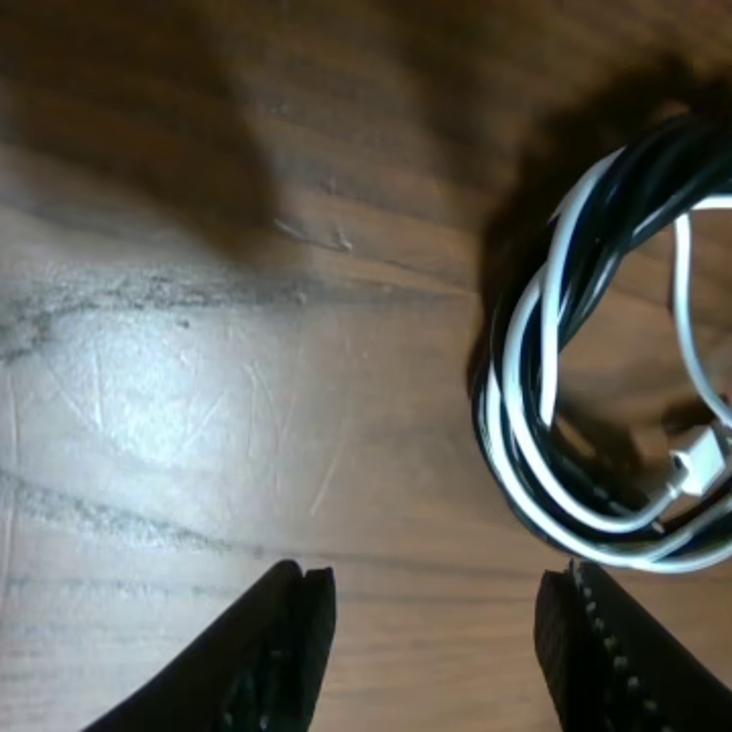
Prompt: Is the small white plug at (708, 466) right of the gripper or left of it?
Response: Right, judging by the image.

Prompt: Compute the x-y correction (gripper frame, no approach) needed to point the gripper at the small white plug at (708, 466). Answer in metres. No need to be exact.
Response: The gripper should go 0.08m right and 0.03m down.

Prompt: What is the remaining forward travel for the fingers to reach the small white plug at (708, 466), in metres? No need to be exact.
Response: 0.08m forward.

